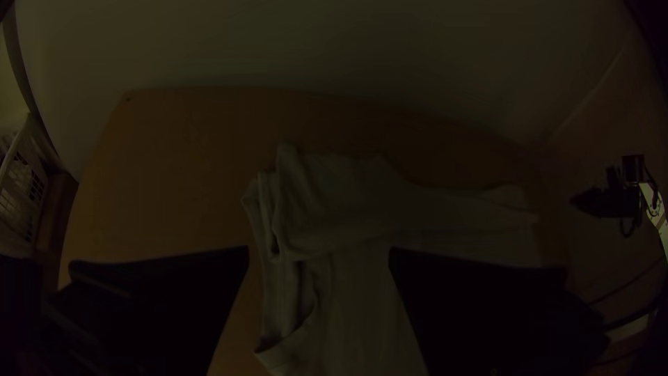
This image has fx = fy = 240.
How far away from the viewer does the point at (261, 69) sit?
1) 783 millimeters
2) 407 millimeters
2
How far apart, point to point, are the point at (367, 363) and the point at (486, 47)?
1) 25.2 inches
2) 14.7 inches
1
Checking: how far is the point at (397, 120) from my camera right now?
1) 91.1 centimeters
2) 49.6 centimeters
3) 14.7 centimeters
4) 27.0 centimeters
2
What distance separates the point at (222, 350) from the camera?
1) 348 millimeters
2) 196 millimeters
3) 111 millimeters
2
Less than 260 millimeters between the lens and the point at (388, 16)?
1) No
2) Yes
1
